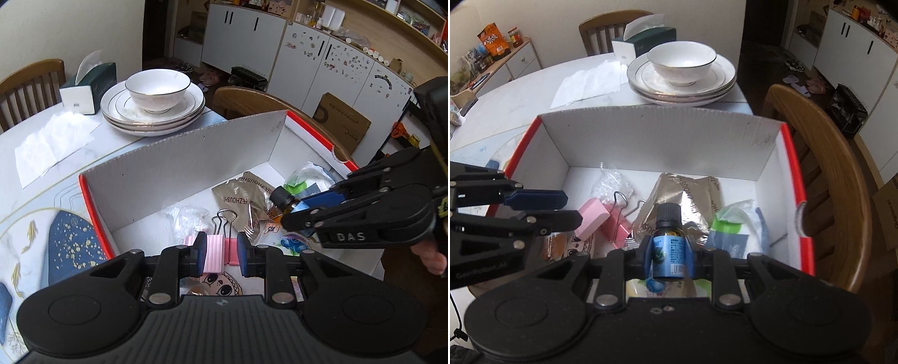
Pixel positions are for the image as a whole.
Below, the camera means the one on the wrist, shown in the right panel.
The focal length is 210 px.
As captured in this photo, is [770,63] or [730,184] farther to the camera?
[770,63]

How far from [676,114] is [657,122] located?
0.078 ft

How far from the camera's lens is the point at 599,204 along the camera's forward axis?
0.693ft

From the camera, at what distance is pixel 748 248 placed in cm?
15.0

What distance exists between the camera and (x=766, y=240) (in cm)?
13.9

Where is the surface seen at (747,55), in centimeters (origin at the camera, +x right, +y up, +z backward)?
(87.9, 153.4, -181.8)

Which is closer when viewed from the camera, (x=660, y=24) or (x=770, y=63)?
(x=660, y=24)

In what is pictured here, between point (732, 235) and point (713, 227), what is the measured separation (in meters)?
0.02

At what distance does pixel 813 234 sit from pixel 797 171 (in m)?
0.28

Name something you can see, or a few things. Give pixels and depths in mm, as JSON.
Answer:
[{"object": "wooden chair", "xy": [836, 174], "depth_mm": 261}, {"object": "blue label", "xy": [669, 247], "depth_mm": 121}]

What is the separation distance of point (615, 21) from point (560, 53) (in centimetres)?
41.1

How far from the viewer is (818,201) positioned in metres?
0.33

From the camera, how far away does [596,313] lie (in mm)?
52

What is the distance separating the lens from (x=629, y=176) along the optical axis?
27.2 centimetres

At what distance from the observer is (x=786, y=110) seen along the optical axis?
351 millimetres

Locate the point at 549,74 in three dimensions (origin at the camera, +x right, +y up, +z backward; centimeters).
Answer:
(-34.4, 34.9, -46.0)

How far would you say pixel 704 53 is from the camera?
288 mm

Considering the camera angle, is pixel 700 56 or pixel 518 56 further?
pixel 518 56
